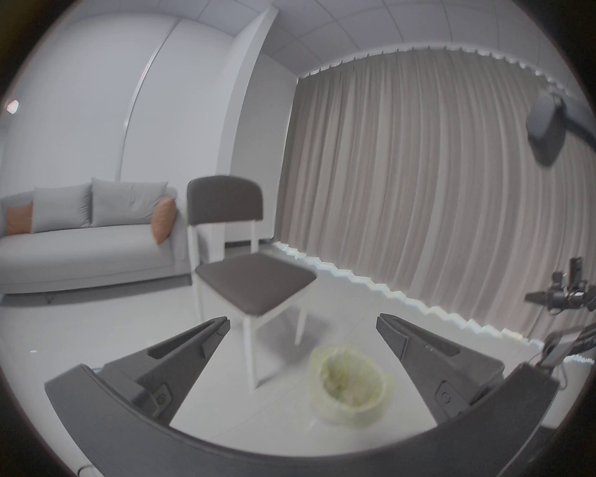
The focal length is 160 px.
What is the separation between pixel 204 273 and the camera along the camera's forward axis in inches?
20.41

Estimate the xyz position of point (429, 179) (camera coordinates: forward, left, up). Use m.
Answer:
(1.160, -1.178, 0.542)

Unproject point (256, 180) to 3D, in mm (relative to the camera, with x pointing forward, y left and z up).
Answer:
(2089, 582, 815)

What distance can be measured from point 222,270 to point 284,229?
1.906m

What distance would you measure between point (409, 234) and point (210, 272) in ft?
5.009

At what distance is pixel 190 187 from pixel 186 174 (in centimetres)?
86.0

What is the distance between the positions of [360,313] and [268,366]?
75.8cm

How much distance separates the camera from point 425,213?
121.2 centimetres

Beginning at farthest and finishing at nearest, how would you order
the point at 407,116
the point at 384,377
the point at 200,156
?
the point at 407,116, the point at 200,156, the point at 384,377

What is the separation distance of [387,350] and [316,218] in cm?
157.2

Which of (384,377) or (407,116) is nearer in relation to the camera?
(384,377)

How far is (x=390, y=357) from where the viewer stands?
26.80 inches

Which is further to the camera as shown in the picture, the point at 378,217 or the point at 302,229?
the point at 302,229

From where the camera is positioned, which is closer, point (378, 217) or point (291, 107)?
point (378, 217)

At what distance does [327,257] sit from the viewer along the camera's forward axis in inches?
77.09

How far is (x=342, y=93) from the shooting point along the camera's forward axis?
1.615m

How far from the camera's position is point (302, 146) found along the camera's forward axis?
6.841 feet

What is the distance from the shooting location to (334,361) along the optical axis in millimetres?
468

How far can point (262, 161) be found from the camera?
2.094 m

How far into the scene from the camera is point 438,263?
1.128 metres

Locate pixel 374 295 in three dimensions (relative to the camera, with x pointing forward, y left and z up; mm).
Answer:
(1371, -699, -516)

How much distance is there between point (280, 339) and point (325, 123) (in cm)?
235.9

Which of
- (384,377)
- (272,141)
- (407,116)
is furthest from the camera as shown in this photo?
(272,141)
